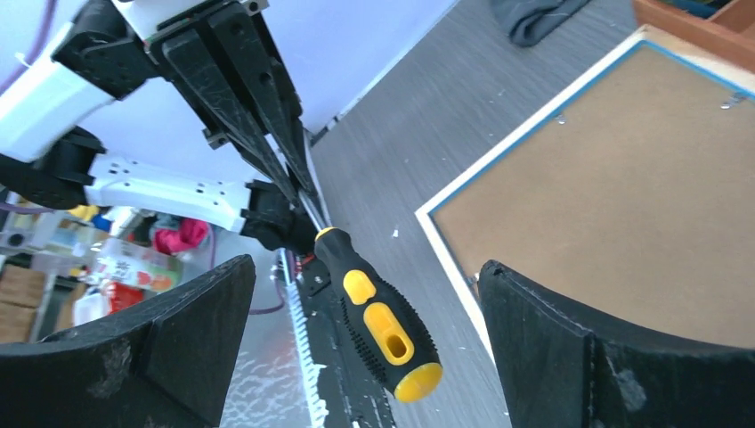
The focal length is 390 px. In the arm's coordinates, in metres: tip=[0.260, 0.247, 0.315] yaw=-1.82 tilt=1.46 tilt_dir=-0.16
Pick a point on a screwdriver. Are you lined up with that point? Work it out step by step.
Screwdriver: at (386, 327)
Going straight down, the gripper lands at: (398, 283)
Error right in the image: about -0.001 m
Error up in the image: about -0.021 m
Image right, in the arm's axes = (cos(yaw), sin(yaw)) = (cos(-1.82), sin(-1.82)) = (-0.247, -0.969)
Image up, in the arm's axes = (-sin(yaw), cos(yaw)) = (0.969, -0.247)
Move = error right * image right + error up * image up = -0.001 * (-0.247, -0.969) + (-0.021) * (0.969, -0.247) = (-0.020, 0.006) m
New position = tip + move = (0.260, 0.247) + (-0.020, 0.006) = (0.240, 0.253) m
Distance to move = sqrt((-0.020)^2 + 0.006^2) = 0.021 m
Lined up (within 0.02 m)? 0.021 >= 0.02, so no
